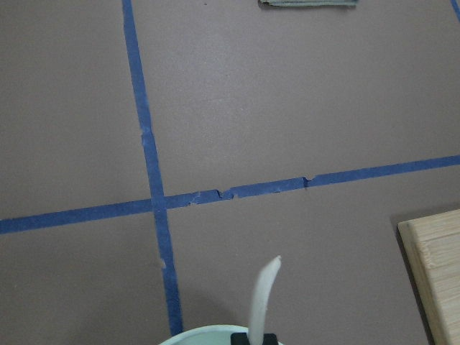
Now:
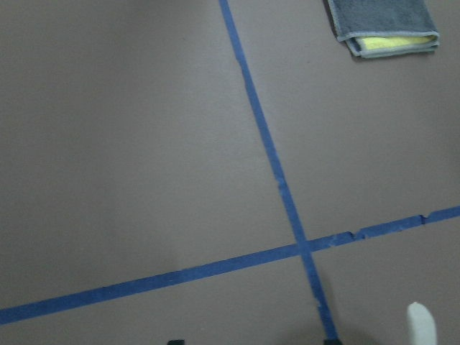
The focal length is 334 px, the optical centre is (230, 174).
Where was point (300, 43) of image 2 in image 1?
out of view
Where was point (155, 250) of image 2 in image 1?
out of view
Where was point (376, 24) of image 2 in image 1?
out of view
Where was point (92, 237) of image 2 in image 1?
out of view
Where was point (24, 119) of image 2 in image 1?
out of view
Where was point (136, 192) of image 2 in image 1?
out of view
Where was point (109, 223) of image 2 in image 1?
out of view
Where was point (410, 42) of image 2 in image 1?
out of view
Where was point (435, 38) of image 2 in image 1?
out of view
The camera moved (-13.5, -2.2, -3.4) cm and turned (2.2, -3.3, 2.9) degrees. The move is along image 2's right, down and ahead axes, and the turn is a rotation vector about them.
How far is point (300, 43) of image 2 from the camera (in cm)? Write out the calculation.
In image 1: out of view, so can't triangulate
Depth ~ 35.3 cm
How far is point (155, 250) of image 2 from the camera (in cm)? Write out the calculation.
In image 1: out of view, so can't triangulate
Depth ~ 26.0 cm
